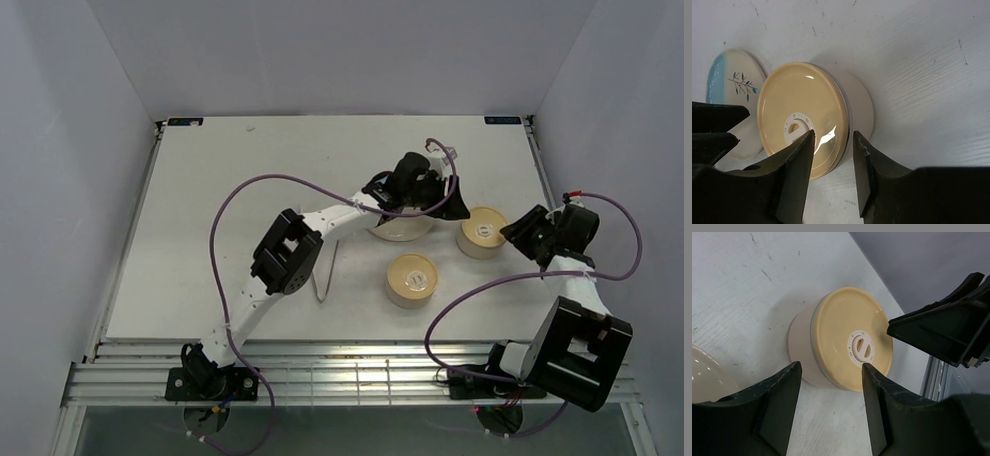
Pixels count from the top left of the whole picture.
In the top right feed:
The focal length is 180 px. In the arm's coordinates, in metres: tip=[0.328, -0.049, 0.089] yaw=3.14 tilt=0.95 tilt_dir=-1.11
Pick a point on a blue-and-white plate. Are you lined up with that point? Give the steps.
Blue-and-white plate: pixel (732, 84)
Spot straight below the gripper: (835, 134)
Error right in the image ≈ -0.275 m
Error up in the image ≈ 0.059 m
Image right, in the arm's axes = (cos(yaw), sin(yaw)) = (cos(3.14), sin(3.14)) = (-1.000, 0.002)
Image up, in the arm's axes = (-sin(yaw), cos(yaw)) = (-0.002, -1.000)
Move = error right × image right + error up × image up = -0.275 × (-1.000, 0.002) + 0.059 × (-0.002, -1.000) = (0.275, -0.060) m
Target = tip + move = (0.328, -0.049) + (0.275, -0.060) = (0.603, -0.109) m
Distance to move = √(0.275² + (-0.060)²) = 0.281 m
Lined up (within 0.02 m)? 0.281 ≥ 0.02, so no
